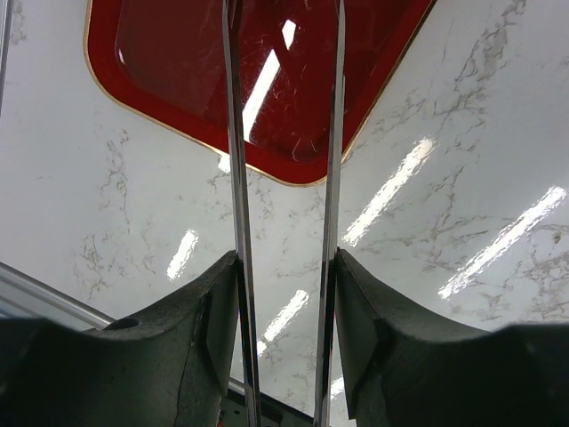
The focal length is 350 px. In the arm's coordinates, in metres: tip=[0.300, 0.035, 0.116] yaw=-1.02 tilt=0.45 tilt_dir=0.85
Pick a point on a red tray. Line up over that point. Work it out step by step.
Red tray: at (155, 52)
Where the gripper would land: (305, 186)
Error right in the picture: about -0.097 m
Error up in the picture: about 0.079 m
Picture right, in the arm's axes = (cos(yaw), sin(yaw)) = (cos(-1.02), sin(-1.02)) = (0.523, -0.852)
Picture up, in the arm's axes = (-sin(yaw), cos(yaw)) = (0.852, 0.523)
Move = error right * picture right + error up * picture up = -0.097 * (0.523, -0.852) + 0.079 * (0.852, 0.523) = (0.017, 0.124) m
Goal = tip + move = (0.300, 0.035) + (0.017, 0.124) = (0.317, 0.159) m
Distance to move = sqrt(0.017^2 + 0.124^2) = 0.125 m
Lined up to begin with (within 0.02 m)? 0.125 >= 0.02, so no
